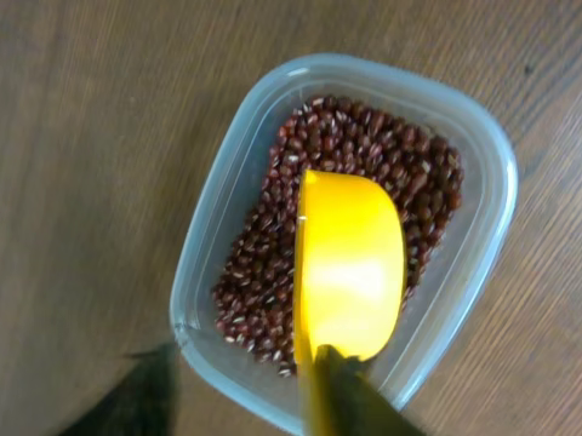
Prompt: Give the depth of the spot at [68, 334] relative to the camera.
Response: around 29.8 cm

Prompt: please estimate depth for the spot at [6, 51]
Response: around 28.7 cm

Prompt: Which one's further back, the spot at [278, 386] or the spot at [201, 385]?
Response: the spot at [201, 385]

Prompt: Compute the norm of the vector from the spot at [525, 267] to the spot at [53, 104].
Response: around 32.9 cm

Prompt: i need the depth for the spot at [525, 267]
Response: around 21.9 cm

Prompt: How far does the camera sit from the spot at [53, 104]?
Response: around 28.1 cm

